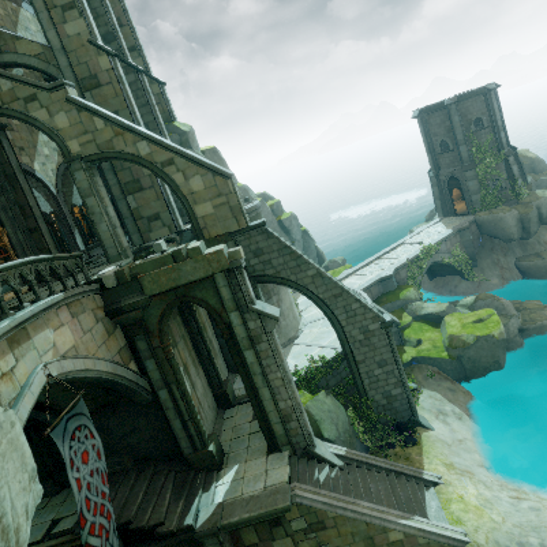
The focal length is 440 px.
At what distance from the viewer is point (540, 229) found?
34618 millimetres

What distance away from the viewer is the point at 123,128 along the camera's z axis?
17329 mm

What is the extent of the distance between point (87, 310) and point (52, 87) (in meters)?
9.39

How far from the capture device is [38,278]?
19204 mm

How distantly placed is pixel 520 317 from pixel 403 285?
7.29 metres

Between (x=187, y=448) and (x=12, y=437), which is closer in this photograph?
(x=12, y=437)

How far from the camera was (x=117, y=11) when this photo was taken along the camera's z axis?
27573mm

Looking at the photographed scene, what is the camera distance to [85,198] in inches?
711

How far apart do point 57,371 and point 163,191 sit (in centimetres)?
1244

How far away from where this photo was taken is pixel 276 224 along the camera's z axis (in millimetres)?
35086

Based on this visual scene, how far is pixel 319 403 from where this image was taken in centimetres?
1930

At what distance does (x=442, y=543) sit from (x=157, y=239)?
57.4 feet

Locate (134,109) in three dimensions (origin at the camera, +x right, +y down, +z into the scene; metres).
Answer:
(-6.92, -8.21, 21.21)

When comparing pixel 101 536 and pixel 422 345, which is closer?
pixel 101 536

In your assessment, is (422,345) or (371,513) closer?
(371,513)

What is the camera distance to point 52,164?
75.8 ft

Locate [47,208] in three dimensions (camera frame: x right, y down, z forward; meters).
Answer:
(-11.15, -3.31, 21.55)

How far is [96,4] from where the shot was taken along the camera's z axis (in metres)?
23.6

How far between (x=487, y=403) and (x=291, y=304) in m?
11.7

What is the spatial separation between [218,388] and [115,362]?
694 cm

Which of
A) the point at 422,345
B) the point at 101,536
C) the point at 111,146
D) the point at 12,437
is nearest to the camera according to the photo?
the point at 12,437

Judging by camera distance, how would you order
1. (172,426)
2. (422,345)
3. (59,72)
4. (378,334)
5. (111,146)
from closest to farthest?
(172,426), (111,146), (378,334), (59,72), (422,345)

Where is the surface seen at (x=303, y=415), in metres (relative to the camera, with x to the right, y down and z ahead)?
(1.10, 5.06, 16.34)
